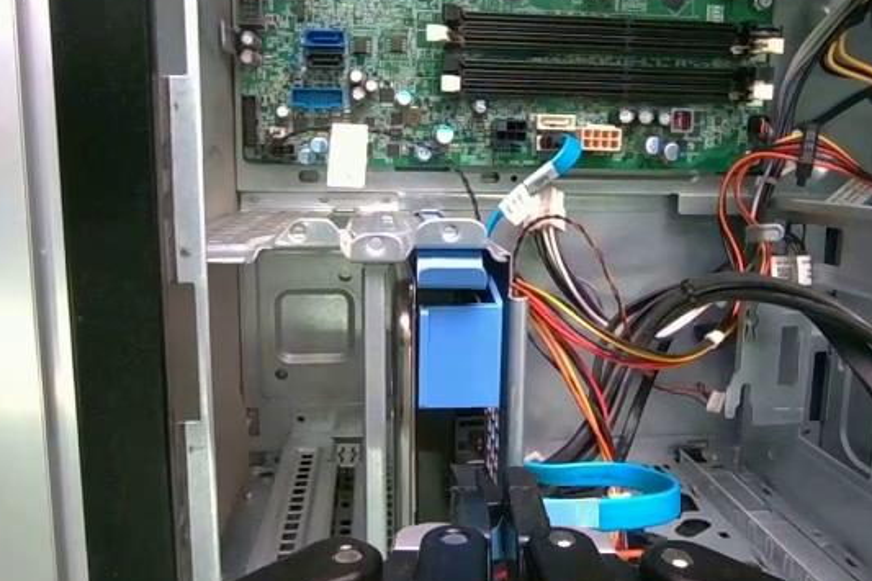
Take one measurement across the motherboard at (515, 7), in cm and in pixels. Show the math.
True size ~ 24.1 cm
Edges: (236, 7), (771, 7)
Apparent size = 771 - 236 = 535 px
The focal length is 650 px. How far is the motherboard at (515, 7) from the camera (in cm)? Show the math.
Distance = focal length * true size / apparent size = 650 * 24.1 / 535 = 29.3 cm
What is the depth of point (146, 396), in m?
0.14
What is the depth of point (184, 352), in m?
0.14
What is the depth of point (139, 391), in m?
0.14
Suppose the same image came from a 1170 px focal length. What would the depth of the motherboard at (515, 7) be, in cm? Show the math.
Distance = focal length * true size / apparent size = 1170 * 24.1 / 535 = 52.7 cm
